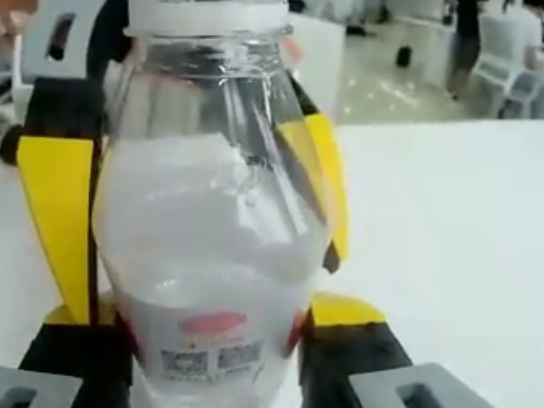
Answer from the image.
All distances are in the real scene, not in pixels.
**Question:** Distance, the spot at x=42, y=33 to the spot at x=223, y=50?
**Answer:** 3.1 inches

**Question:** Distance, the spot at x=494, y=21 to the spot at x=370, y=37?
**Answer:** 110.9 inches

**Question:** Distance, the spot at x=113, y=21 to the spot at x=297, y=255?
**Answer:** 4.4 inches

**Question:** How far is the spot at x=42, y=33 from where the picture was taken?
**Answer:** 3.4 inches

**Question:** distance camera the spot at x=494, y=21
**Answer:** 73.9 inches

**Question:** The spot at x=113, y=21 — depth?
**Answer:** 4.3 inches

